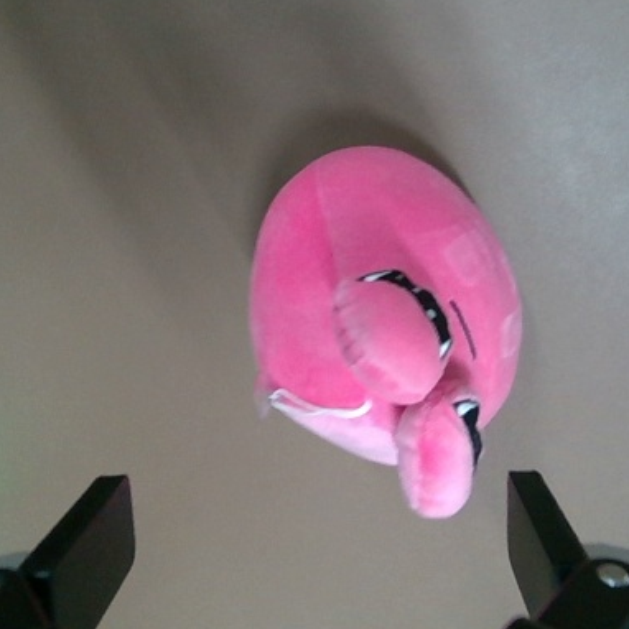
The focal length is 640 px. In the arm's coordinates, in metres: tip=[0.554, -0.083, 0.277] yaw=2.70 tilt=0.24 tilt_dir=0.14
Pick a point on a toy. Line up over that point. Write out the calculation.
Toy: at (386, 316)
Where the gripper would land: (376, 355)
Gap right in the image ~ 0.002 m
Gap up in the image ~ 0.012 m
Image right, in the arm's axes = (cos(yaw), sin(yaw)) = (cos(2.70), sin(2.70)) = (-0.904, 0.427)
Image up, in the arm's axes = (-sin(yaw), cos(yaw)) = (-0.427, -0.904)
Move = gap right * image right + gap up * image up = 0.002 * (-0.904, 0.427) + 0.012 * (-0.427, -0.904) = (-0.007, -0.010) m
Target = tip + move = (0.554, -0.083) + (-0.007, -0.010) = (0.547, -0.093) m
Length of the move = sqrt((-0.007)**2 + (-0.010)**2) = 0.012 m
Lined up before the move (within 0.02 m)? 0.012 < 0.02, so yes
